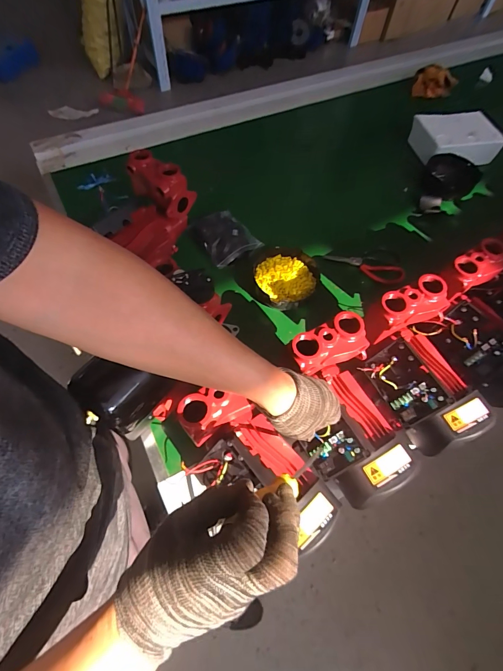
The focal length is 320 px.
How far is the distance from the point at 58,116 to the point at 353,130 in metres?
2.131

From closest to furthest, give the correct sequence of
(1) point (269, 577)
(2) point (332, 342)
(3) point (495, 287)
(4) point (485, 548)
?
(1) point (269, 577)
(2) point (332, 342)
(3) point (495, 287)
(4) point (485, 548)

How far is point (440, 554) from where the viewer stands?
1117mm

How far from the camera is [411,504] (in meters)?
1.169

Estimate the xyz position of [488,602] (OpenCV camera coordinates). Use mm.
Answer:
(779, 878, 1055)

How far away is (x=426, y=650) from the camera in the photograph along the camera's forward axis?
0.989 m

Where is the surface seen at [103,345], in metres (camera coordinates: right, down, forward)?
(-0.126, 0.009, 0.273)

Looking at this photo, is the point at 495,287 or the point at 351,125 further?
the point at 351,125

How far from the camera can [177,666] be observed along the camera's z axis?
0.942 meters

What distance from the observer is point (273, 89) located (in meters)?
1.057

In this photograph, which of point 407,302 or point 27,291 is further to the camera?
point 407,302

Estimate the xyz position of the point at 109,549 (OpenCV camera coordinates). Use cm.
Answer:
(-17.3, 26.1, 39.1)

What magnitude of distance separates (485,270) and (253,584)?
550 mm

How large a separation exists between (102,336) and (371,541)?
123.9 cm

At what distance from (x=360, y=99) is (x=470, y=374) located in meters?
0.986

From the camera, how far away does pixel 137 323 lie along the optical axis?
27.0 cm

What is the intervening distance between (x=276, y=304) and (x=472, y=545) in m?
1.179

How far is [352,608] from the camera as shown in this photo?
1023 millimetres

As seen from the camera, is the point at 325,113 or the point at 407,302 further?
the point at 325,113

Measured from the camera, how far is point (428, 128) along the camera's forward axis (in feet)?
2.846

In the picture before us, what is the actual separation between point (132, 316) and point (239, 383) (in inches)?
4.89

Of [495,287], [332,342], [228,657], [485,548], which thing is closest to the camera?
[332,342]

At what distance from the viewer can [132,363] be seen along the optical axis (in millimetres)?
306
